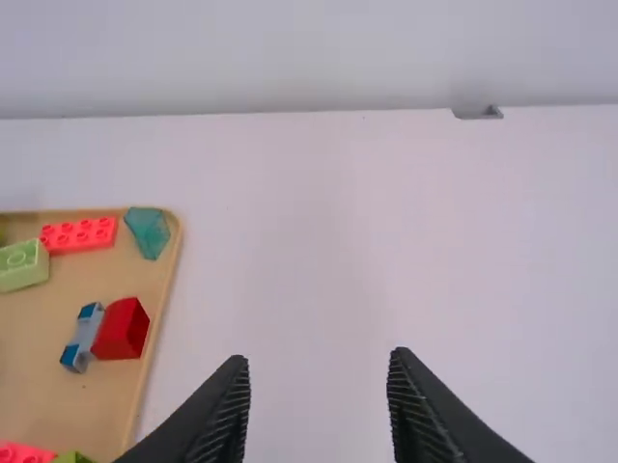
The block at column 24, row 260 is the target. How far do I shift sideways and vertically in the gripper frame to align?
23.7 centimeters left; 7.9 centimeters down.
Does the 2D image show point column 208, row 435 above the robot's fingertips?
No.
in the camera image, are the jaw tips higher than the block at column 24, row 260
No.
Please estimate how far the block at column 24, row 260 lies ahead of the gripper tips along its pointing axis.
About 19.2 centimeters.
